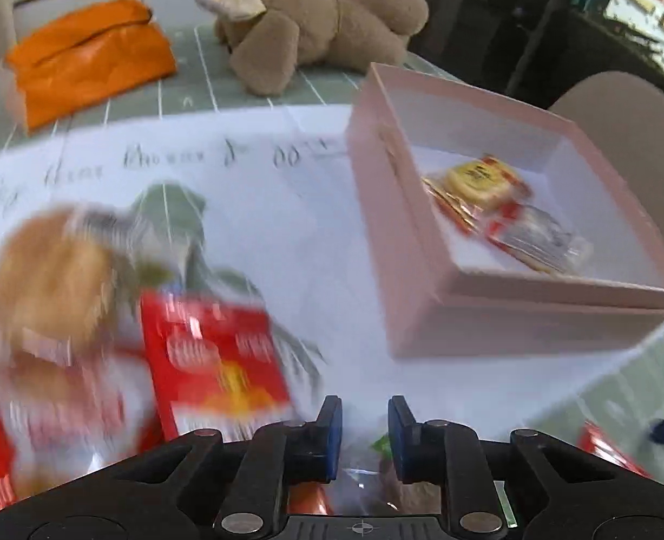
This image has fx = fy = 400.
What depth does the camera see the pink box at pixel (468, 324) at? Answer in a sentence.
From the viewpoint of this photo, the pink box at pixel (468, 324) is 17.1 cm away.

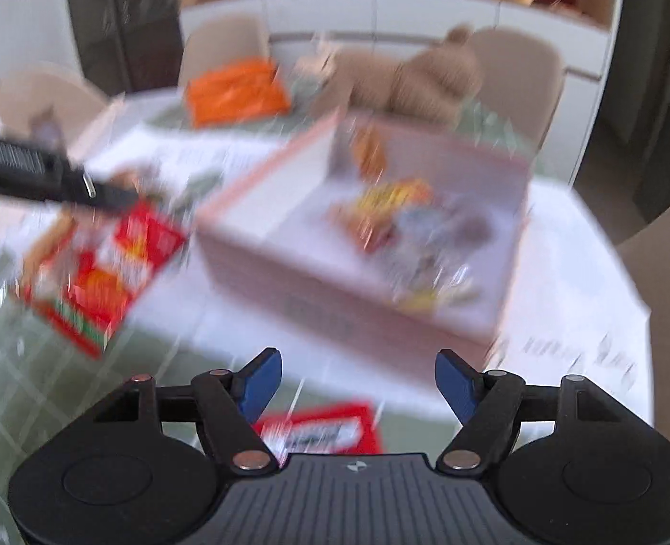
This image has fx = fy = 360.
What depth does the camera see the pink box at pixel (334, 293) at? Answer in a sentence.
From the viewpoint of this photo, the pink box at pixel (334, 293) is 18.4 cm away.

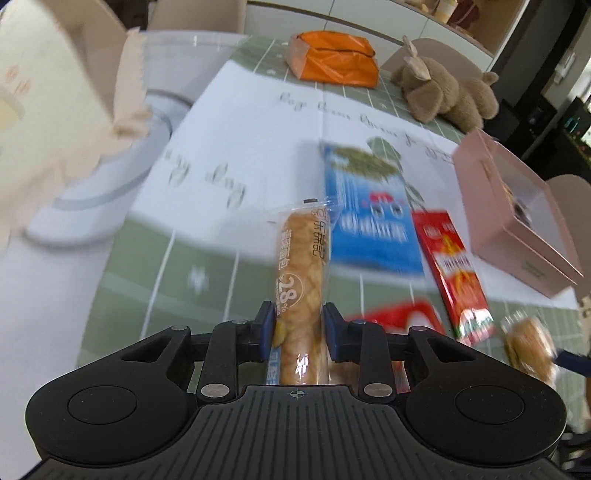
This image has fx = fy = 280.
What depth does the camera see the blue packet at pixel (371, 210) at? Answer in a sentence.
From the viewpoint of this photo, the blue packet at pixel (371, 210) is 23.1 cm away.

